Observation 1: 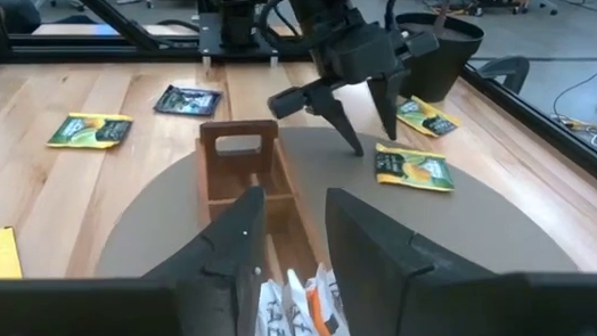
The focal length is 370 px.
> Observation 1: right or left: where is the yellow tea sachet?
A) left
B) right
B) right
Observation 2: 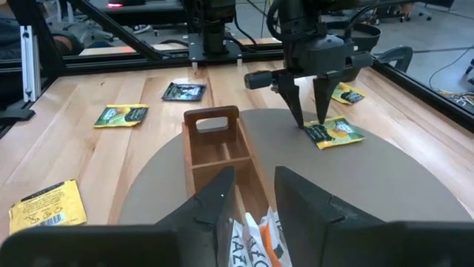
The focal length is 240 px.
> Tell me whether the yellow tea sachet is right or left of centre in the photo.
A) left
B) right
A) left
